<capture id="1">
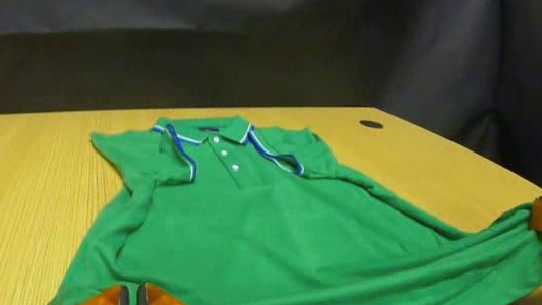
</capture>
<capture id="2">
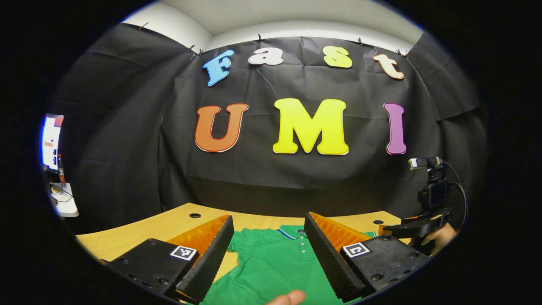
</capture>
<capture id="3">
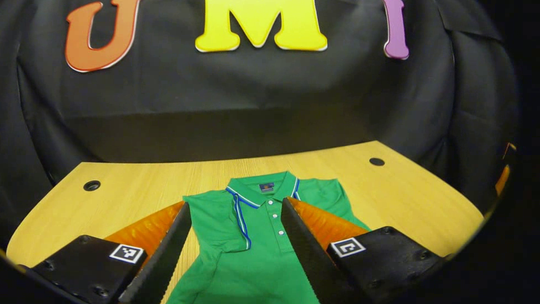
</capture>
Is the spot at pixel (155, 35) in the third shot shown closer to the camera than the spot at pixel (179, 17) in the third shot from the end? Yes.
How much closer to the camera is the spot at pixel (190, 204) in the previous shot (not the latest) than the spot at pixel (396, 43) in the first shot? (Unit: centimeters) 16.1 cm.
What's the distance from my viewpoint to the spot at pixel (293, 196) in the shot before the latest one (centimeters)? 55.3 cm.
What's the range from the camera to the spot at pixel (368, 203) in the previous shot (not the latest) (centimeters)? 48.6 cm.
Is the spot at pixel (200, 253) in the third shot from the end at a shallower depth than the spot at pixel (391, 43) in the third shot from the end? Yes.
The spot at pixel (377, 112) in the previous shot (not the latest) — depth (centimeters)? 49.0 cm.
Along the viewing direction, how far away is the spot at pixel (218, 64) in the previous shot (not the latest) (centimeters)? 67.7 cm.
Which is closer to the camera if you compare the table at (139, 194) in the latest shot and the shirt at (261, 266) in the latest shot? The shirt.
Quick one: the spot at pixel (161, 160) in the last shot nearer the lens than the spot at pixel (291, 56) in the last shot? No.
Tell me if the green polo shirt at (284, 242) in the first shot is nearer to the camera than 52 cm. Yes.
